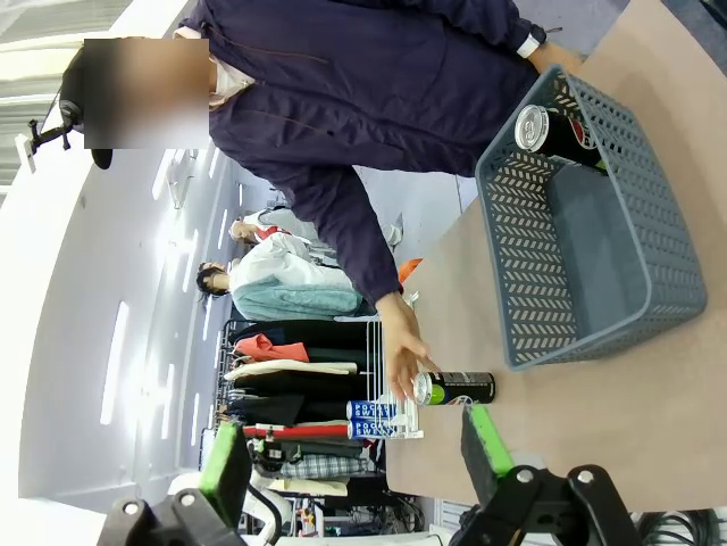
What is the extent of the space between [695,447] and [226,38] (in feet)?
2.556

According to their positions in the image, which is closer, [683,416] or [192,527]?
[192,527]

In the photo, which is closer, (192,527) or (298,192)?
(192,527)

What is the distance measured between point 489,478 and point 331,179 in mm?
684

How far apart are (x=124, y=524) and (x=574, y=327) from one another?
526 millimetres

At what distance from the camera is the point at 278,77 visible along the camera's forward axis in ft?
1.826

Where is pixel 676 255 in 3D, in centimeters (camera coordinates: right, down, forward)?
(30.1, -2.9, 30.9)

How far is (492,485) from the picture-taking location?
3.86 inches

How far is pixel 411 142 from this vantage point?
2.113 feet

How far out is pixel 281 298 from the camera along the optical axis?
1666 millimetres

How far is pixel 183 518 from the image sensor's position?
8.0 centimetres

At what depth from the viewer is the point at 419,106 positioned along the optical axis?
0.591m

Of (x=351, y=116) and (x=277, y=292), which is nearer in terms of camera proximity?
(x=351, y=116)

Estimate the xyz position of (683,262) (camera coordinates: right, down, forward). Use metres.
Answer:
(0.310, -0.023, 0.308)

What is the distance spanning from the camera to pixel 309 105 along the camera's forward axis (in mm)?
587

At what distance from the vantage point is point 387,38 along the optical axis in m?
0.518

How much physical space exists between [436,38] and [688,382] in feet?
1.814
